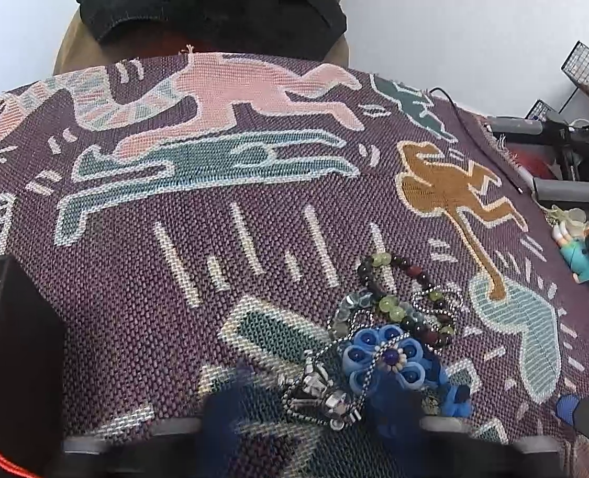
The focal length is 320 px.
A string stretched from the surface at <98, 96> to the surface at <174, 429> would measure 0.312 m.
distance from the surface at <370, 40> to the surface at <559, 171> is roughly 1.135 m
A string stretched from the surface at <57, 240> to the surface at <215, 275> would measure 0.104 m.
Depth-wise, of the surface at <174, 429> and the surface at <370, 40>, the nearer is the surface at <174, 429>.
